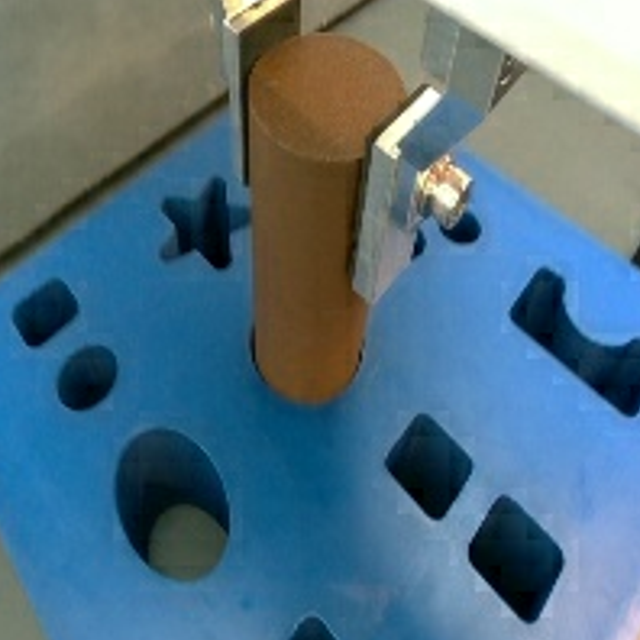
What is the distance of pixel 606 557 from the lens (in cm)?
16.0

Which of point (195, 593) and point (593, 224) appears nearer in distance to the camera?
point (195, 593)

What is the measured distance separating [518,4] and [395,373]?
127 mm

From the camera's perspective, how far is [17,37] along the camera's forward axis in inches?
10.10

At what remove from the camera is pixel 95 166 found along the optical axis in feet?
0.978

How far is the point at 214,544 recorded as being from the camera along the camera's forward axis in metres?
0.204

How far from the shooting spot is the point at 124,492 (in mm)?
171

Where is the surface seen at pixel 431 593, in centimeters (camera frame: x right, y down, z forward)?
(3.3, 6.1, 15.3)

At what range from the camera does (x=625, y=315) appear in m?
0.207

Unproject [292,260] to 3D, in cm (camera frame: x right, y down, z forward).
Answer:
(-0.8, -1.2, 13.7)

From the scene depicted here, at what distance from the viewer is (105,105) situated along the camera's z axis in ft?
0.970

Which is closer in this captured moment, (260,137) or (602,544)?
(260,137)

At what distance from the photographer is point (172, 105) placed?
32.5 centimetres

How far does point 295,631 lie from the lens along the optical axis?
14.8 cm

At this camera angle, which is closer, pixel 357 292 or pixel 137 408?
pixel 357 292

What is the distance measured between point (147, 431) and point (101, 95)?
0.190 meters

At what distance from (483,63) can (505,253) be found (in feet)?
0.440

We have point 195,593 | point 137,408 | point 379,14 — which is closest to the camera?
point 195,593

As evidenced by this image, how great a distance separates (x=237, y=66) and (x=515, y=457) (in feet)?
0.425

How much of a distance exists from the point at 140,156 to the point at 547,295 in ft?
0.796

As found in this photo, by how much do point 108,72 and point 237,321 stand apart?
17.5cm

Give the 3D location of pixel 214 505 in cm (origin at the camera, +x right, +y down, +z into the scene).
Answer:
(-4.1, 5.4, 19.4)

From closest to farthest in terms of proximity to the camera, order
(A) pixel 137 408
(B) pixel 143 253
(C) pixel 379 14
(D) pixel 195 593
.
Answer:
(D) pixel 195 593
(A) pixel 137 408
(B) pixel 143 253
(C) pixel 379 14
